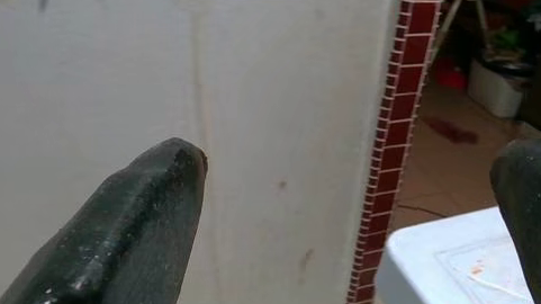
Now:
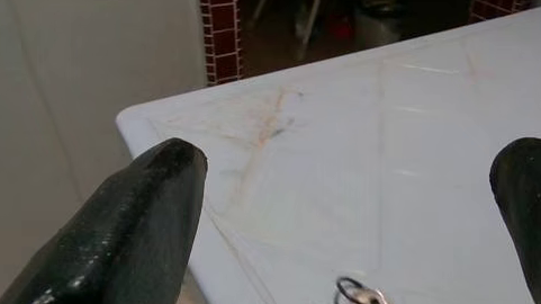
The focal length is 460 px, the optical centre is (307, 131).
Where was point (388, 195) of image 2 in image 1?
out of view
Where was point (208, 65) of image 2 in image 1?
[379, 130]
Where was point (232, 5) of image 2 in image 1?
[422, 66]
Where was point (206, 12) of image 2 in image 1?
[393, 73]
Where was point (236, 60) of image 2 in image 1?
[409, 127]
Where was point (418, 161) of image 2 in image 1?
out of view
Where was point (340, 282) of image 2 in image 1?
out of view
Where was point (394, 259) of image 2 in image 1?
out of view
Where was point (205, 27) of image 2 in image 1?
[386, 88]
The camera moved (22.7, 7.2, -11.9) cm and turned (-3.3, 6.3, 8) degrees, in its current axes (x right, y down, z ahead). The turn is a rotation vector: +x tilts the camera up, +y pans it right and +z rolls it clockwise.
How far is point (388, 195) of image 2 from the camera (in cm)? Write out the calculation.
Same point in image 1: out of view, so can't triangulate
Depth ≈ 36.6 cm
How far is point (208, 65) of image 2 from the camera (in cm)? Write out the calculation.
Same point in image 1: (379, 130)
Lens distortion: small
Corrected for the turn = (379, 130) rotated by (3.3, -6.3, -8) degrees = (325, 97)
Disparity in x = 325 - 208 = 117 px
Pixels from centre = 325 - 307 = 18 px
Depth = (focal length * move right - pixels from centre * move ahead) / disparity = (460 * 22.7 - 18 * (-11.9)) / 117 = (10442 - (-214.2)) / 117 = 10656.2 / 117 = 91.1 cm
